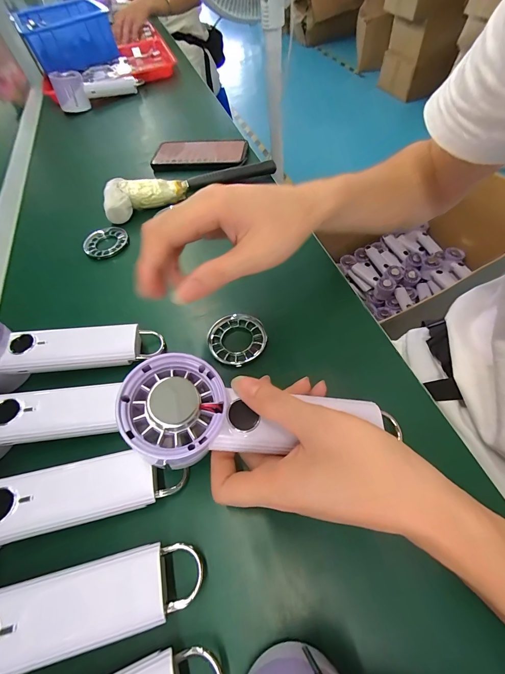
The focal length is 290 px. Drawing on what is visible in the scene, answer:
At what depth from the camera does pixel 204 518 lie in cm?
22.2

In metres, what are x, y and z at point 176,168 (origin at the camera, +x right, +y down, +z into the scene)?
(-0.127, -0.280, 0.490)

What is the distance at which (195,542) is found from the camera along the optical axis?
0.21 m

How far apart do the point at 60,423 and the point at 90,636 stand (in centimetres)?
13.4

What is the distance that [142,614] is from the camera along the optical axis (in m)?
0.17

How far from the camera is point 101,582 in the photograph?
0.18 meters

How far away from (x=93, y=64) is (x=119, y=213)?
651 mm

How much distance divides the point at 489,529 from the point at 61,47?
1.11 metres

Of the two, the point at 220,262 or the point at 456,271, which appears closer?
the point at 220,262

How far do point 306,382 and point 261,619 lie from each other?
151 mm

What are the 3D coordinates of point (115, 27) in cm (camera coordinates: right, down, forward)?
(-41.6, -93.6, 89.1)

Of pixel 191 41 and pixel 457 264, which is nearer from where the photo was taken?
pixel 457 264

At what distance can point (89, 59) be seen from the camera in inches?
28.93

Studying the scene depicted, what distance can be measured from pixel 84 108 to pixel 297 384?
821 millimetres

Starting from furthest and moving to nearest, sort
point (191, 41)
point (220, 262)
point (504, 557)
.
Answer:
1. point (191, 41)
2. point (220, 262)
3. point (504, 557)

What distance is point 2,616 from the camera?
0.543 feet

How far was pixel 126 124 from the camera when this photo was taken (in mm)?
689

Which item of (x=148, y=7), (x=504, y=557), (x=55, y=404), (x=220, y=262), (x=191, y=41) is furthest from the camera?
(x=191, y=41)

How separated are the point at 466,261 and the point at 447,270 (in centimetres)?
8.1

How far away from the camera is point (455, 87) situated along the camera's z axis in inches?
9.59

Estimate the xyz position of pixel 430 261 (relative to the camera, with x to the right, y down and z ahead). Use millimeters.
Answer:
(648, -273, 1070)

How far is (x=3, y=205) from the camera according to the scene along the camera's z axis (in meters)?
0.44

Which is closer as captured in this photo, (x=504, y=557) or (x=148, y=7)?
(x=504, y=557)
